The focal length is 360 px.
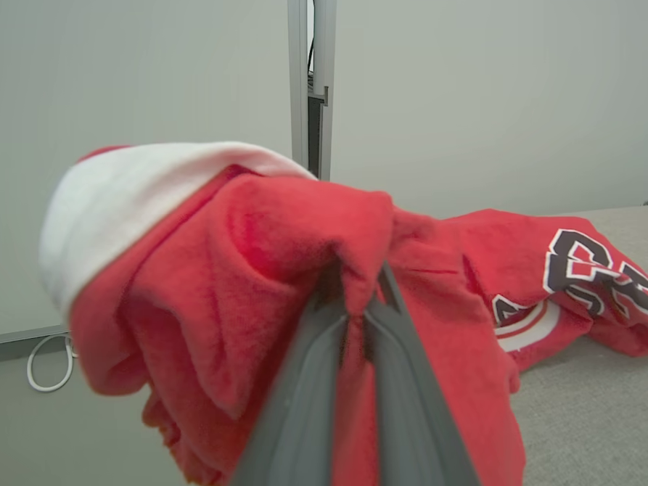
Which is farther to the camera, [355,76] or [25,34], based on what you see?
[355,76]

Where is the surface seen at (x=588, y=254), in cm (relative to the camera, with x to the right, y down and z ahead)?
(18.3, 0.8, 22.7)

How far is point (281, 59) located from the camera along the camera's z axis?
0.598m

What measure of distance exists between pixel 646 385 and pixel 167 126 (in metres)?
0.681

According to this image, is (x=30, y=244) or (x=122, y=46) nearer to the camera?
(x=122, y=46)

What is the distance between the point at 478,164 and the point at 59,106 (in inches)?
31.38

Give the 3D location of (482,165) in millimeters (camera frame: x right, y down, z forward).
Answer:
(375, -185, 807)

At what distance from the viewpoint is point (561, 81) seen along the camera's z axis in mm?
748

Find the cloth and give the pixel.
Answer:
(217,286)

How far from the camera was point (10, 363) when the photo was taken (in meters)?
0.743

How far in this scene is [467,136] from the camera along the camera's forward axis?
0.758 meters

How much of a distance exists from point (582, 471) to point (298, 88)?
62.9cm

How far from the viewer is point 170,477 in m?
0.549

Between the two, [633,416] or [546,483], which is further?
[633,416]

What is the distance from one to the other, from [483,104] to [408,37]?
22.8cm

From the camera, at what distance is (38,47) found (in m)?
0.510

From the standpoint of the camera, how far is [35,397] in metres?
0.672

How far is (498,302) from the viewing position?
23.6 centimetres
